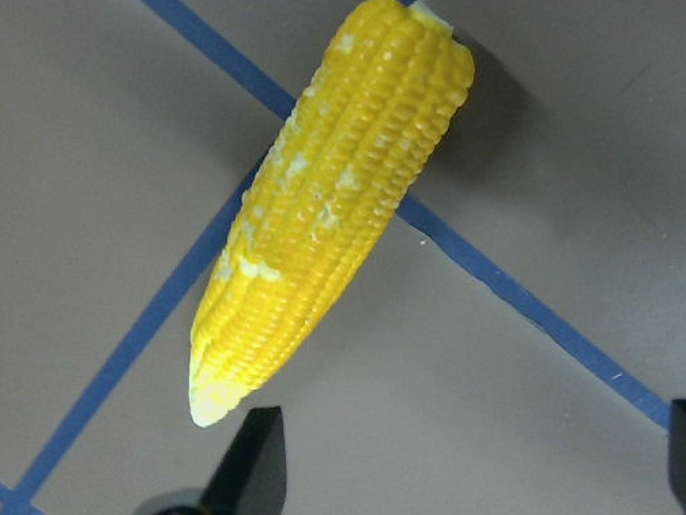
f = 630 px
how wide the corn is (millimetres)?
48
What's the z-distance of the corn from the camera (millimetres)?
206
